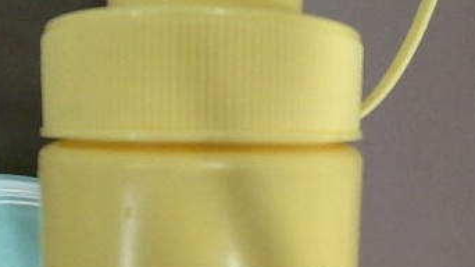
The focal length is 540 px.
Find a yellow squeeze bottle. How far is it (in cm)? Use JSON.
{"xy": [200, 171], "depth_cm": 7.8}
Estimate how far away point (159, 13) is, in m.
0.078
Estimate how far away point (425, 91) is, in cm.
32.2
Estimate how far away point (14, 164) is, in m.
0.277
